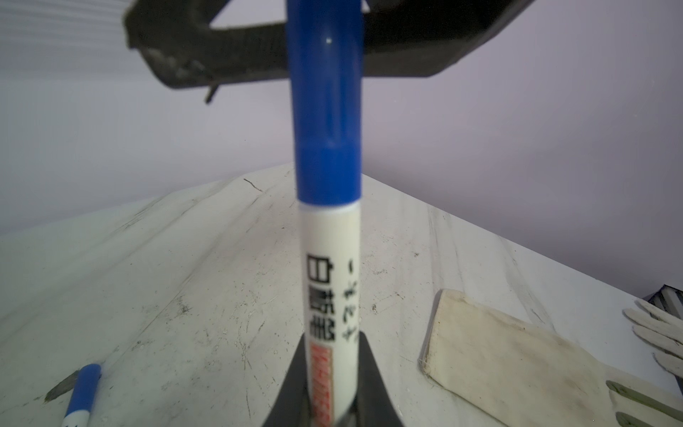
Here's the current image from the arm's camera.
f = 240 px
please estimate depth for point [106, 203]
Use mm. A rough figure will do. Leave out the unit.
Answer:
385
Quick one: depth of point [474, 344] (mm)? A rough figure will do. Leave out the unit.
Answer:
267
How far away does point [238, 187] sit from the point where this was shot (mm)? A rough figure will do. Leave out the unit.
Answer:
499
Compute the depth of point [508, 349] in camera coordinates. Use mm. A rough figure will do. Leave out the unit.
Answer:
265
